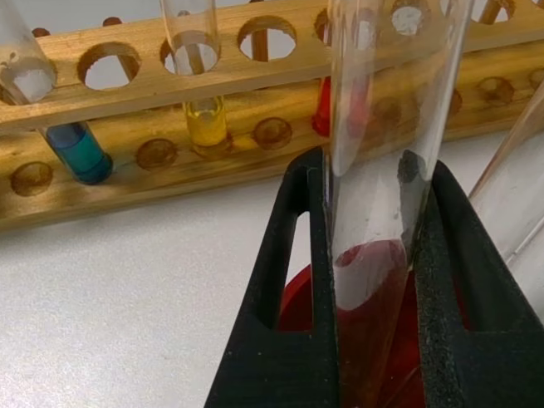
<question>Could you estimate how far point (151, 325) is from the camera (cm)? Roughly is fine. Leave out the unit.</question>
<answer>25</answer>
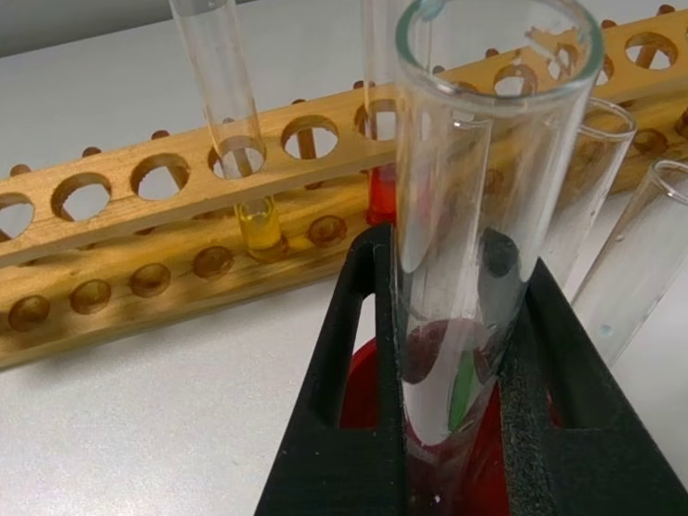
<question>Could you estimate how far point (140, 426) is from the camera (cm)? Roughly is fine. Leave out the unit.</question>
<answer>28</answer>
